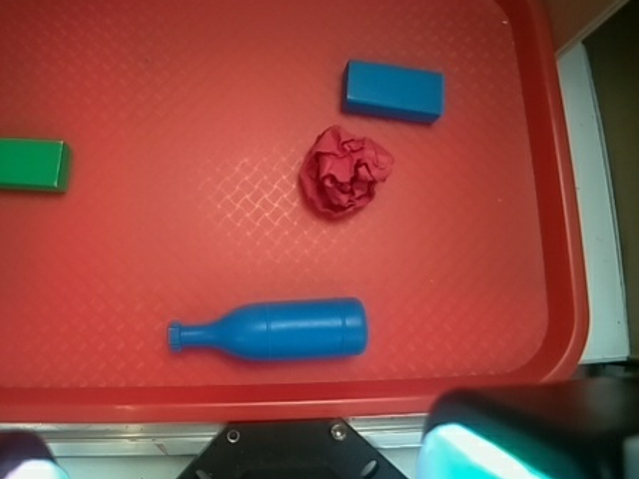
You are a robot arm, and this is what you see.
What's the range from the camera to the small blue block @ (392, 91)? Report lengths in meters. 0.303 m.
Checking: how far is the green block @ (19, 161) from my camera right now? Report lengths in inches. 10.3 in.
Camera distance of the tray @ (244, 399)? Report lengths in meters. 0.262 m.
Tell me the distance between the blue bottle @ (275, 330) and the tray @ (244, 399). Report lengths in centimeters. 4.6 cm.
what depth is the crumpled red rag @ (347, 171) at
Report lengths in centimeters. 27.0 cm.
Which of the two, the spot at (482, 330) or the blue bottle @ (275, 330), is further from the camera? The spot at (482, 330).
